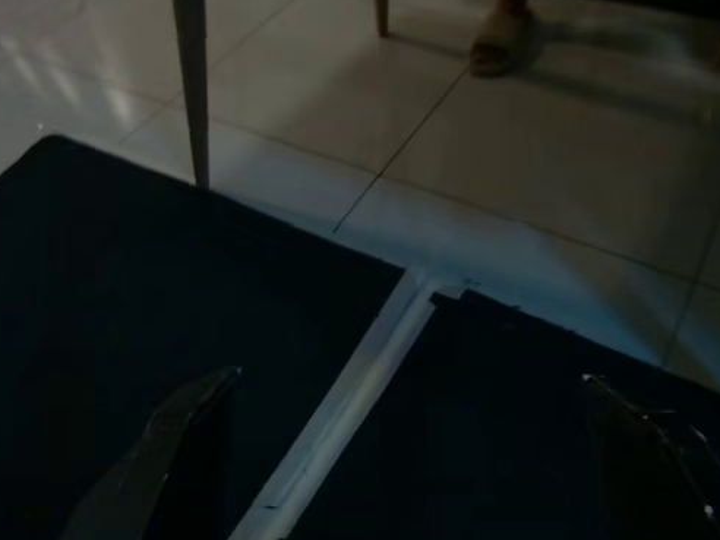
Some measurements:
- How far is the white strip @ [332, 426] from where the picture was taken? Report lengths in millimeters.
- 457 millimeters, roughly.
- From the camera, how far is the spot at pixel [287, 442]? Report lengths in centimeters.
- It's about 45.2 centimeters away.
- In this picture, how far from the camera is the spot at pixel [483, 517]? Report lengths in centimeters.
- About 40.3 centimeters.
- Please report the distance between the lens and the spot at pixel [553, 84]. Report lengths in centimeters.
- About 88.6 centimeters.
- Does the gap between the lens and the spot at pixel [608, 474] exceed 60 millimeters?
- Yep.
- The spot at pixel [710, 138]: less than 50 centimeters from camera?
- Nope.
